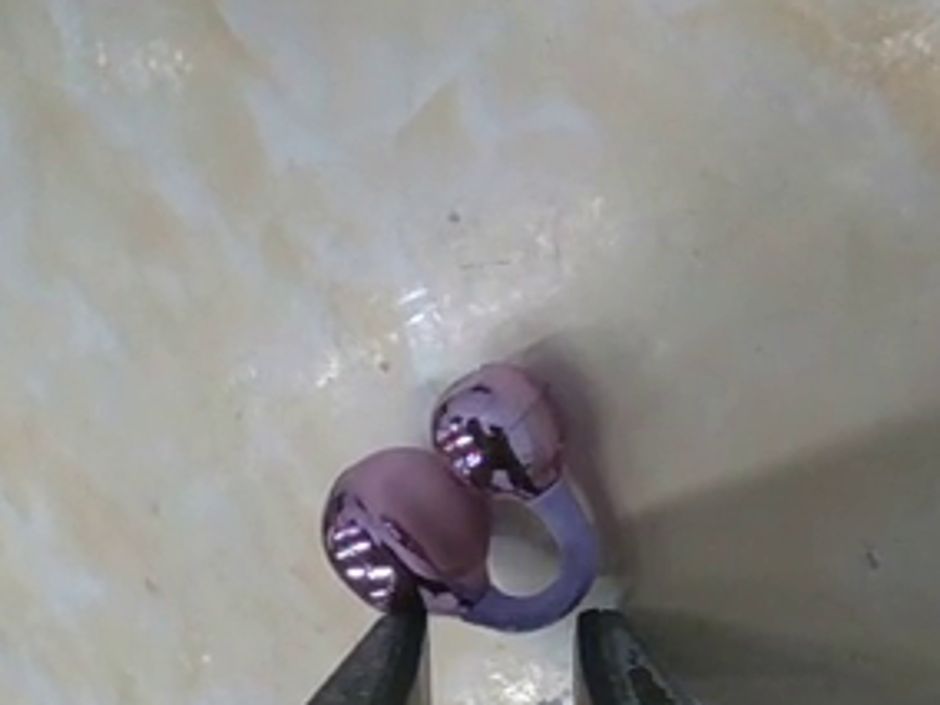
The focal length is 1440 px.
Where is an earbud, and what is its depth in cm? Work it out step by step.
Position in the image: (402, 521)
Edges: (418, 451), (550, 620)
Size in pixels = sqrt((550 - 418)^2 + (620 - 451)^2) = 214 px
Physical size: about 2.2 cm
Distance from the camera = focal length * physical size / size in pixels = 1440 * 2.2 / 214 = 14.8 cm
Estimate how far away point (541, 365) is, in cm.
14.2
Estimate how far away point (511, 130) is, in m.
0.13
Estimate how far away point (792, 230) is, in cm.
11.8
